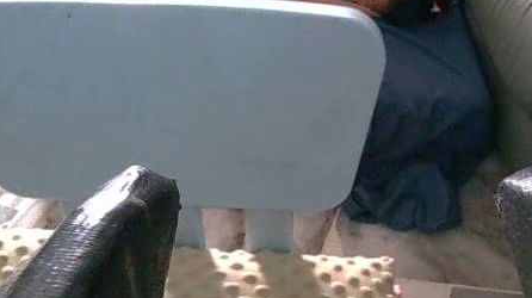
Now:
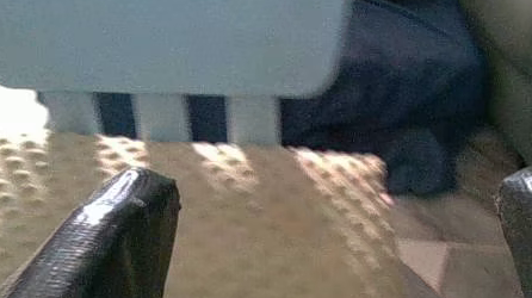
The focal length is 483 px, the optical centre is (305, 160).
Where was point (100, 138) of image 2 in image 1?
hidden
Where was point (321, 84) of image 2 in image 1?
[340, 202]
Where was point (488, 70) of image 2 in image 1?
[497, 108]
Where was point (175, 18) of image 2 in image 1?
[194, 143]
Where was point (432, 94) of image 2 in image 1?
[440, 132]
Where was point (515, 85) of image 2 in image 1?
[525, 127]
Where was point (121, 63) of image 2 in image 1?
hidden
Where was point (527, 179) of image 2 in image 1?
on the gripper
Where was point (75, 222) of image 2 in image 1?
on the gripper
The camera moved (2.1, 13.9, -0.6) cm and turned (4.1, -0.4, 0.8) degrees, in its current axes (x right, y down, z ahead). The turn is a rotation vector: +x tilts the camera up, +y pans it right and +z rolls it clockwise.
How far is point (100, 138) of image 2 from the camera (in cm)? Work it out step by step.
Same point in image 1: hidden, so can't triangulate
Depth ≈ 46.4 cm
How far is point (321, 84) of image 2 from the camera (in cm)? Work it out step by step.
Same point in image 1: (340, 202)
Lens distortion: small
Without the rotation = (340, 202) rotated by (-4.1, 0.4, -0.8) degrees = (345, 237)
Shift in y = 237 - 84 = 153 px
Pixels from centre = 237 - 160 = 77 px
Depth = (focal length · move down - pixels from centre · move ahead) / shift = (483 · 13.9 - 77 · (-0.6)) / 153 = (6713.7 - (-46.2)) / 153 = 6759.9 / 153 = 44.2 cm
